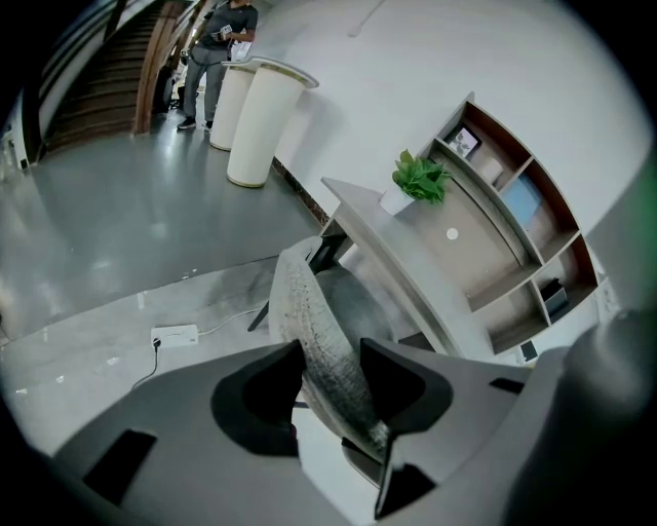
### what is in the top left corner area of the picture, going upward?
a staircase

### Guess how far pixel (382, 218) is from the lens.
Somewhere near 46.6 cm.

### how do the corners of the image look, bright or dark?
mostly dark, nearly black

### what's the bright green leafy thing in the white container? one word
plant

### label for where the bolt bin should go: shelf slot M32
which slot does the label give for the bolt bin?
slot M32

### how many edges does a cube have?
12 edges

